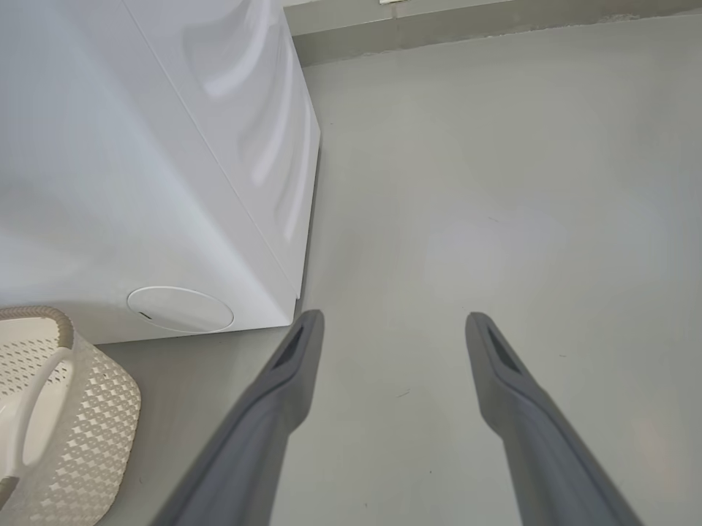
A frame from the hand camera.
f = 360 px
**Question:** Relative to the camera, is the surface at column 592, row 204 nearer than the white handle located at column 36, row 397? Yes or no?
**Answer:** no

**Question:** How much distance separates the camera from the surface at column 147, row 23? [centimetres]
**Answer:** about 23.3 cm

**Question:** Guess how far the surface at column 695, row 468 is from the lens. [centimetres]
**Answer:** about 26.5 cm

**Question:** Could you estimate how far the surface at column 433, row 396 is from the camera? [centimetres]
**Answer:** about 36.0 cm

